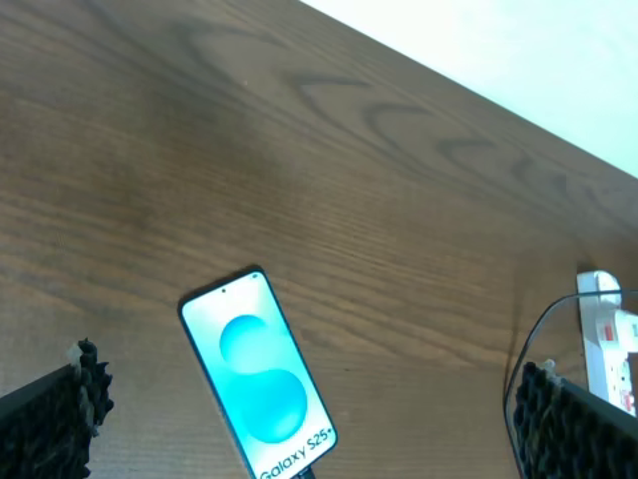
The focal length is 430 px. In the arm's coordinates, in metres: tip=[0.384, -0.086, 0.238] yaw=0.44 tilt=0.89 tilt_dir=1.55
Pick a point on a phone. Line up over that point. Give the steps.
Phone: at (229, 312)
Where the gripper would land: (139, 382)
Gap right in the picture ≈ 0.058 m
Gap up in the picture ≈ 0.052 m
Picture right, in the arm's axes = (cos(yaw), sin(yaw)) = (cos(0.44), sin(0.44)) = (0.905, 0.426)
Picture up, in the arm's axes = (-sin(yaw), cos(yaw)) = (-0.426, 0.905)
Move = gap right * picture right + gap up * picture up = 0.058 * (0.905, 0.426) + 0.052 * (-0.426, 0.905) = (0.030, 0.072) m
Goal = tip + move = (0.384, -0.086) + (0.030, 0.072) = (0.414, -0.014) m
Distance to move = sqrt(0.030^2 + 0.072^2) = 0.078 m
Lined up before the move (within 0.02 m)? 0.078 >= 0.02, so no
